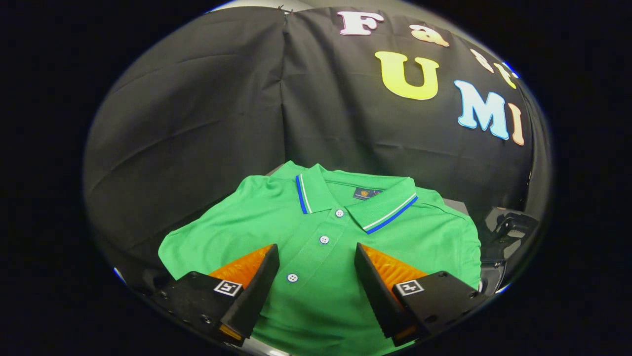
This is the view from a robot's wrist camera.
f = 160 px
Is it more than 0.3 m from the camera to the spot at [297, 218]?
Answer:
no
